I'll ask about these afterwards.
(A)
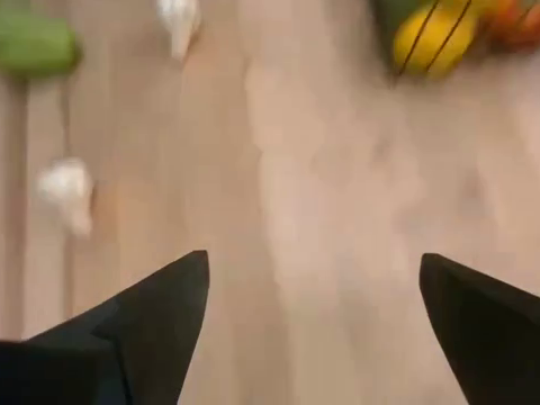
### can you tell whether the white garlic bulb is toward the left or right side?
Left.

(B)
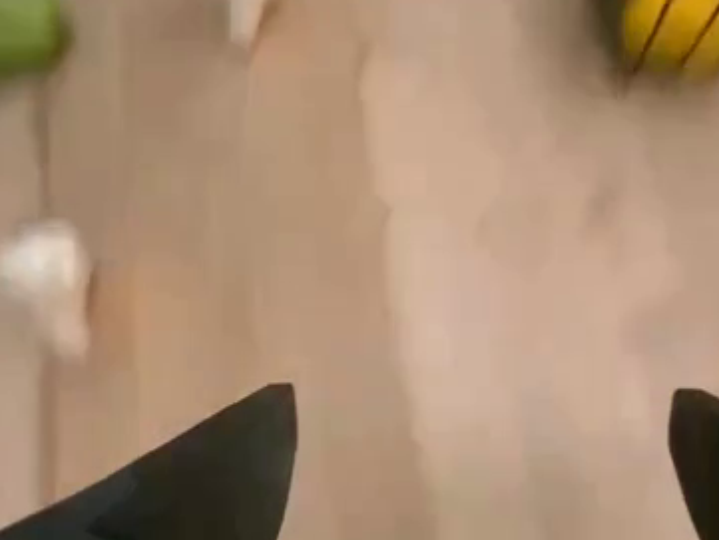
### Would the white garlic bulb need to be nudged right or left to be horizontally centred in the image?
Right.

